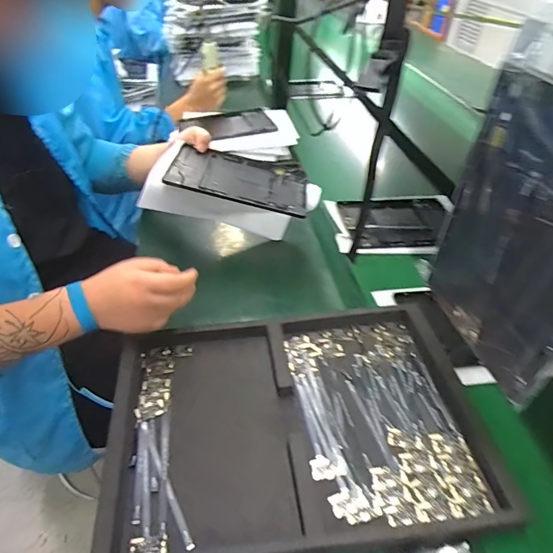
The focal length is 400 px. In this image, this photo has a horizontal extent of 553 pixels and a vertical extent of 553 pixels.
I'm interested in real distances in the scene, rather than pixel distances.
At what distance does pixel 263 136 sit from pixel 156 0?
1064 millimetres

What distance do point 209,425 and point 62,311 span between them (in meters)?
0.236

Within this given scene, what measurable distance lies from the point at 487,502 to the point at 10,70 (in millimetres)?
921

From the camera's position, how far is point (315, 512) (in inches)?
15.94

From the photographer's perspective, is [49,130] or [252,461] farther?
[49,130]

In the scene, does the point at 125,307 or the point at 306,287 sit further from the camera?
the point at 306,287

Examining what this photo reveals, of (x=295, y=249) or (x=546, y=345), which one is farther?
(x=295, y=249)

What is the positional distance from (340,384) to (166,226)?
43.9cm

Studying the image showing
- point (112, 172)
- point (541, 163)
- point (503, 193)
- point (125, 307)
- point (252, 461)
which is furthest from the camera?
point (112, 172)

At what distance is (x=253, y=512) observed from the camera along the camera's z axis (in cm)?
40.9

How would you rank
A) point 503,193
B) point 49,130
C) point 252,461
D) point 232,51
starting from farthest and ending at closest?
1. point 232,51
2. point 49,130
3. point 252,461
4. point 503,193

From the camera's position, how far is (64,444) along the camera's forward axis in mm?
689

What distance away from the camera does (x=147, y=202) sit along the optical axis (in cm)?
67.3

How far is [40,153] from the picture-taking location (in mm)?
628

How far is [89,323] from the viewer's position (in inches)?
20.26

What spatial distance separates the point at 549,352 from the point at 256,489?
0.307m

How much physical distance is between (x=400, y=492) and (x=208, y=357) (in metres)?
0.275

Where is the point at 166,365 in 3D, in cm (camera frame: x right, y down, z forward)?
(-15.6, 12.5, 55.0)

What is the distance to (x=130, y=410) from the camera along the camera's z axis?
0.488 metres

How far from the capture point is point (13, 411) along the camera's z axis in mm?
642

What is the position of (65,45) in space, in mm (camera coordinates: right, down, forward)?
(-430, -466, 806)

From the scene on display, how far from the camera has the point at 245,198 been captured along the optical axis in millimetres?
641

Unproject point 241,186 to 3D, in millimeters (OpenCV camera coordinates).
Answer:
(-60, -146, 664)
